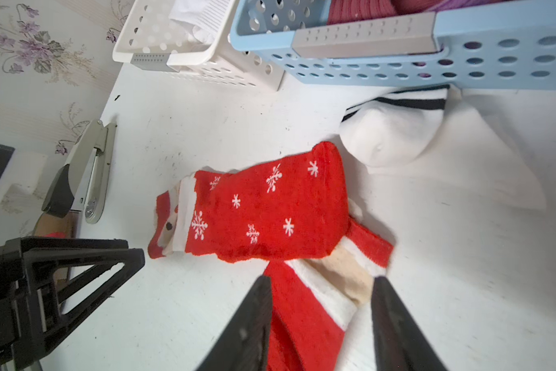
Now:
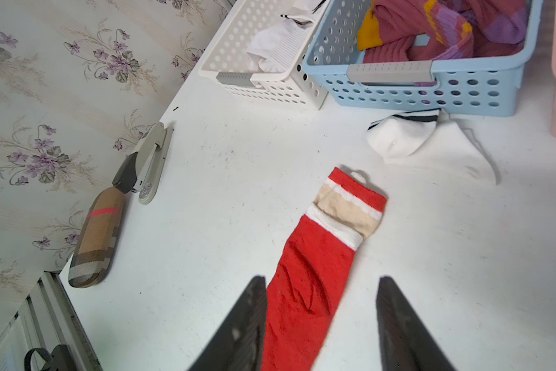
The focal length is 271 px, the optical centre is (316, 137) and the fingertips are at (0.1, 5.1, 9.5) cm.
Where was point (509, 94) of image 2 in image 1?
out of view
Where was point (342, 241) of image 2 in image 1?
[327, 311]
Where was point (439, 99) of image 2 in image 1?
[447, 71]
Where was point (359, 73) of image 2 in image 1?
[311, 46]
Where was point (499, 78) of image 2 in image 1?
out of view
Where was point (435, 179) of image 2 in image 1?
[445, 196]
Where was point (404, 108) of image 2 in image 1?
[393, 84]
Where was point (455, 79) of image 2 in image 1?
[476, 41]
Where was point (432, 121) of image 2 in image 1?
[436, 108]
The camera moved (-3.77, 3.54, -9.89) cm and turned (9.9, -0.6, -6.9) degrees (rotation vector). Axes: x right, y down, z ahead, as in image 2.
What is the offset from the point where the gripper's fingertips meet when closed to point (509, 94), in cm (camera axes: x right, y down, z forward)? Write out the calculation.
Match in image 1: out of view, so can't triangulate
Depth: about 22.2 cm
Right of the camera: about 15.8 cm
Down from the camera: about -3.2 cm
Offset = (right, down, depth) - fingertips = (15.8, -3.2, 22.2) - (0.1, 5.1, 9.5) = (15.7, -8.3, 12.7) cm
Would closing now pinch that exact spot? no
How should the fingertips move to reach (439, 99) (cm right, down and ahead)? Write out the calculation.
Match in image 1: (447, 71)
Lens distortion: small
Without the rotation = (447, 71) rotated by (-9.9, 0.6, 6.9) degrees = (452, 135)
Disparity in y = 135 - 99 = 36 px
Pixels from centre = 135 - 137 = -2 px
Depth = (focal length * move down - pixels from centre * move ahead) / disparity = (271 * 3.54 - (-2) * (-9.89)) / 36 = (959.34 - 19.78) / 36 = 939.56 / 36 = 26.1 cm
Right of the camera: about 11.9 cm
Down from the camera: about -3.4 cm
Offset = (right, down, depth) - fingertips = (11.9, -3.4, 26.1) - (0.1, 5.1, 9.5) = (11.8, -8.5, 16.6) cm
Would closing now pinch that exact spot? no
